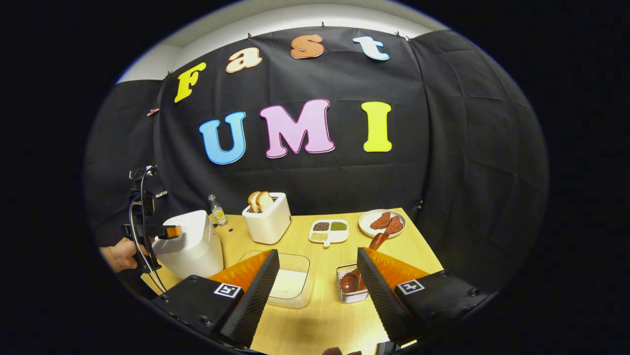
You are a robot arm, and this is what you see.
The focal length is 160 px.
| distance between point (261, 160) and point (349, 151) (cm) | 46.7 |
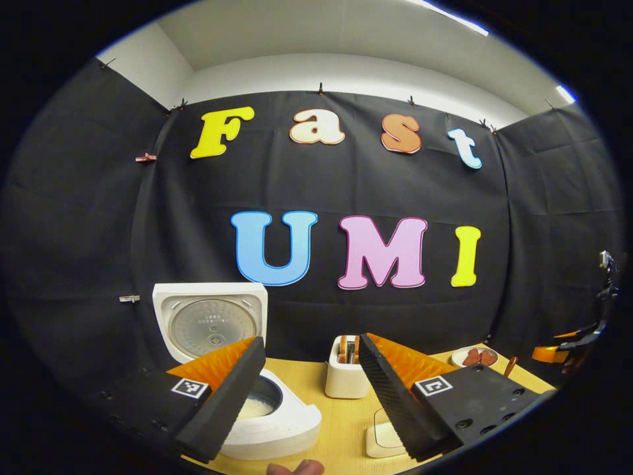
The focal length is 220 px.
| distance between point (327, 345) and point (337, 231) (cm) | 51.7 |
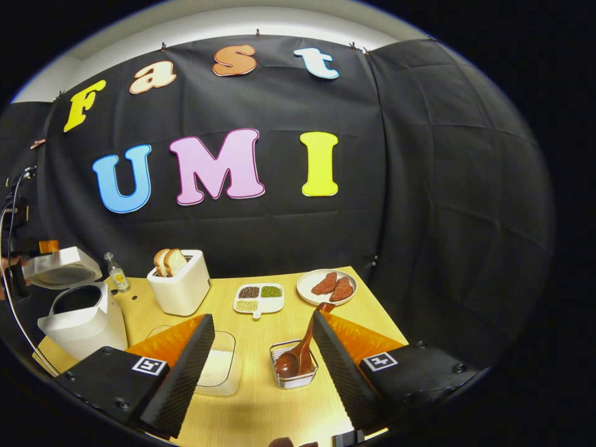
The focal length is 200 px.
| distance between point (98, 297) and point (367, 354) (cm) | 59.7 |
